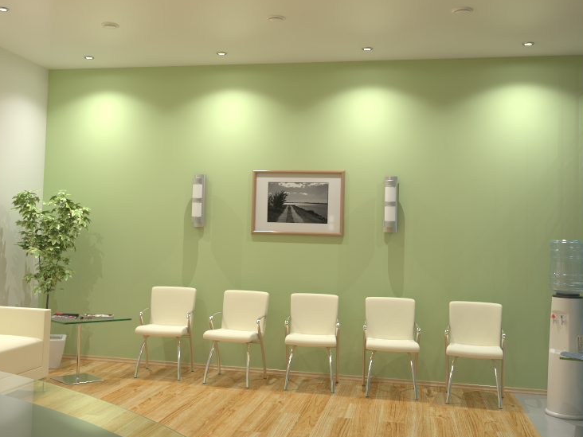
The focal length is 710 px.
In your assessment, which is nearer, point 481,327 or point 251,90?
point 481,327

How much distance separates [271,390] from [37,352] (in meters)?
2.19

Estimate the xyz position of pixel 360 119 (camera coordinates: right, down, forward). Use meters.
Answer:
(0.73, -1.04, 7.49)

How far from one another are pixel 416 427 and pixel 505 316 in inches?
79.6

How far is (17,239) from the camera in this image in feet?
24.9

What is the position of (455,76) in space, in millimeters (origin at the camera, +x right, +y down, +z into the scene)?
(1688, -1469, 7339)

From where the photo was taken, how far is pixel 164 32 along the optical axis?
21.5ft

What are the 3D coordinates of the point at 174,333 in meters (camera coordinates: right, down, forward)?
(-1.16, 1.15, 7.01)

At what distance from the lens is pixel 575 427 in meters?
5.91

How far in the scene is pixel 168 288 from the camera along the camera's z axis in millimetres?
7632

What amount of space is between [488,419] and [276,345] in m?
2.39

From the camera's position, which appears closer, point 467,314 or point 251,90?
point 467,314

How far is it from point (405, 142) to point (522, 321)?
211 cm

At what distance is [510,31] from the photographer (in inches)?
251

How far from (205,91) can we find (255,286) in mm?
2222

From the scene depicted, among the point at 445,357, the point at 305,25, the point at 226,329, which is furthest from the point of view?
the point at 226,329

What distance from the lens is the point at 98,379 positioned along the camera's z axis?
687 cm

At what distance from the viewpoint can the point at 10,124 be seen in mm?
7385

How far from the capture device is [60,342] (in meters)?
7.29

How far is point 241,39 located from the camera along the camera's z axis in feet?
22.1

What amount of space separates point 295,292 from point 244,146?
1675 millimetres

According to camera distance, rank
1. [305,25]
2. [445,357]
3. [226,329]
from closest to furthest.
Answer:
1. [305,25]
2. [445,357]
3. [226,329]
